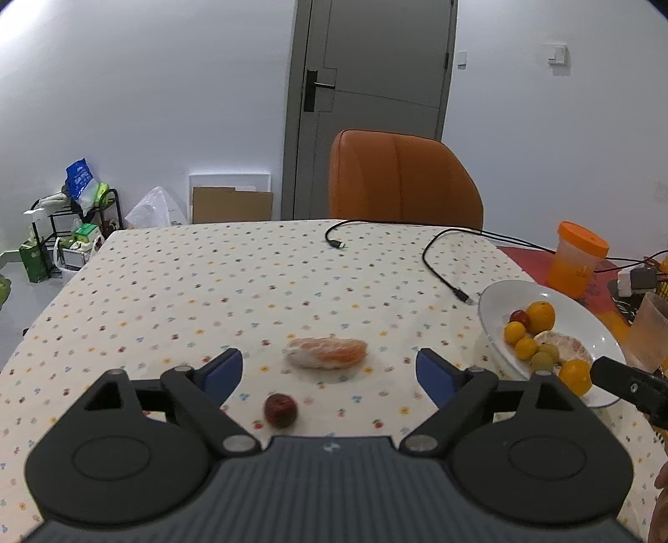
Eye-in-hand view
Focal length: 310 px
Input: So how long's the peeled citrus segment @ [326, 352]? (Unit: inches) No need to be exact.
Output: It's 3 in long.
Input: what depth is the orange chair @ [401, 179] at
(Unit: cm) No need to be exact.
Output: Around 73 cm.
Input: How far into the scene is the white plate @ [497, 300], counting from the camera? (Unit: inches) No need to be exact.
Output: It's 13 in away.
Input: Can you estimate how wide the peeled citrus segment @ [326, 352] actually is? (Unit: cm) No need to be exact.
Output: Approximately 3 cm.
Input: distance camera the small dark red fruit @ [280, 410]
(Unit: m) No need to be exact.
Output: The small dark red fruit @ [280, 410] sits about 0.20 m away.
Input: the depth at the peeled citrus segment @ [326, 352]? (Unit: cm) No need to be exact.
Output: Its depth is about 25 cm.
